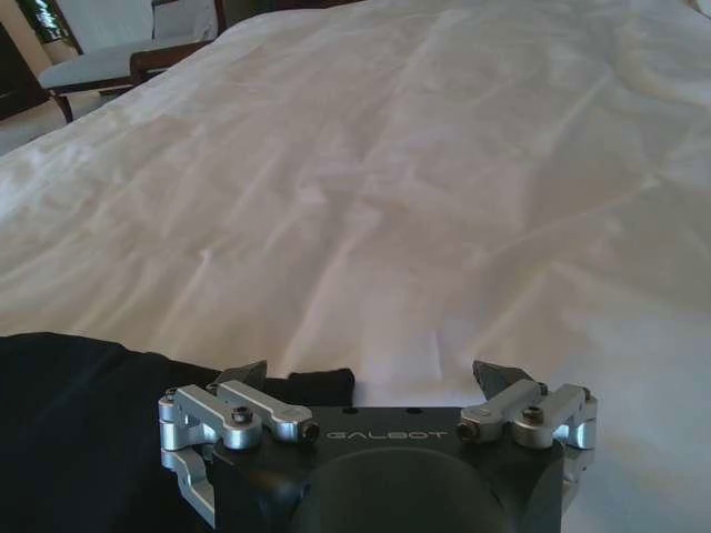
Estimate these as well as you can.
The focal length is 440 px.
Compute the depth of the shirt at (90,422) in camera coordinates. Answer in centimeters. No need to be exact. Approximately 22 cm.
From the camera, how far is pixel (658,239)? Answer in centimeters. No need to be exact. 27 cm from the camera.
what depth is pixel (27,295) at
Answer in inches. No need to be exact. The depth is 14 in.
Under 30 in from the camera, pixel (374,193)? Yes.
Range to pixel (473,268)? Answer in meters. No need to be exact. 0.28 m.
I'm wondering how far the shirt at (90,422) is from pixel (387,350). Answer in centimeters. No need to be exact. 16 cm or so.
